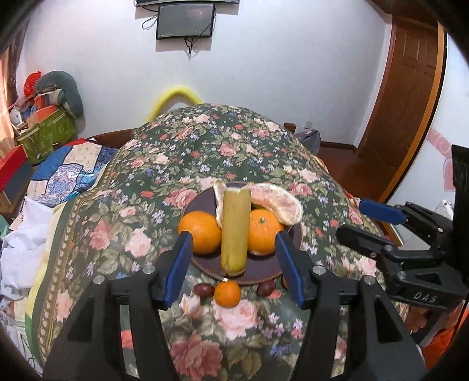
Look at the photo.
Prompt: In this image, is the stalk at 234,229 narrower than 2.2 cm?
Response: no

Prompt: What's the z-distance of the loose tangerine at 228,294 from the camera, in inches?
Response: Maybe 7.2 in.

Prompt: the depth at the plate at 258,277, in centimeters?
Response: Looks like 22.2 cm.

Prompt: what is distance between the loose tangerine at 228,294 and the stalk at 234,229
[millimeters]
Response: It comes to 79 mm.

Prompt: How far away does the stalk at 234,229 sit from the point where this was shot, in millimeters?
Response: Close to 209 mm.

